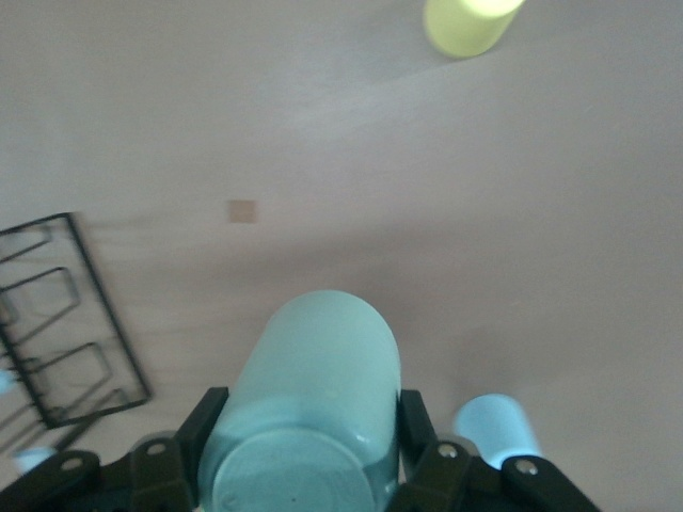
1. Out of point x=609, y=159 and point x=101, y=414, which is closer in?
point x=609, y=159
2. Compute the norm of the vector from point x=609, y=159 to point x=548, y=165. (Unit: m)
0.060
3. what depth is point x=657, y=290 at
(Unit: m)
0.429
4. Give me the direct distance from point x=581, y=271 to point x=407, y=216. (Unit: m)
0.192
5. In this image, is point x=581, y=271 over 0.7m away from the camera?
nope
